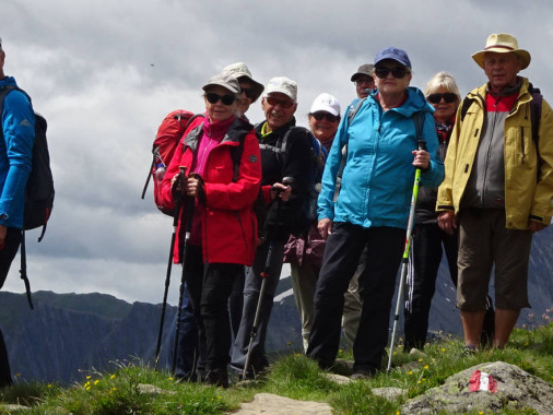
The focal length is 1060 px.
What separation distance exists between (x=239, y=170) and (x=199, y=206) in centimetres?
55

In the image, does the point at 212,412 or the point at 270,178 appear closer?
the point at 212,412

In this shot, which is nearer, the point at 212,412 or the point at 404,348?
the point at 212,412

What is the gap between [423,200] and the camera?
12.7m

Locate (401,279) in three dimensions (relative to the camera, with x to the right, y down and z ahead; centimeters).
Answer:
(138, 78, 1170)

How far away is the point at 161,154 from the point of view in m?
11.9

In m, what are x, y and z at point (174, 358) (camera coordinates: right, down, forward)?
(-1.09, 1.61, 11.54)

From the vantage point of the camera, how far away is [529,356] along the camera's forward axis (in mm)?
11868

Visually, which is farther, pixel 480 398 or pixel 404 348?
pixel 404 348

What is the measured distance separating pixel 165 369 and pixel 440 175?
12.0 feet

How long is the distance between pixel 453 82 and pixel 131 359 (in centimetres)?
535

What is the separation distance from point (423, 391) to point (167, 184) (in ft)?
11.0

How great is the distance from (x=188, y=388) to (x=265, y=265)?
2.38 meters

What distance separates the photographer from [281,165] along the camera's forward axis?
12.3 m

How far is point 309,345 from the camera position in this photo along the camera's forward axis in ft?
39.0

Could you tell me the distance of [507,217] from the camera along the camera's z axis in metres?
11.2

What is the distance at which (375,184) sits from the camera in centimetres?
1121

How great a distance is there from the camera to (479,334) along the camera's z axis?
12073mm

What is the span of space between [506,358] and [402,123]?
8.88 ft

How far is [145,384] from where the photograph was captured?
35.0 ft

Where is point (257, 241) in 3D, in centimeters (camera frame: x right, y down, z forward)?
(-20, 36, 1126)
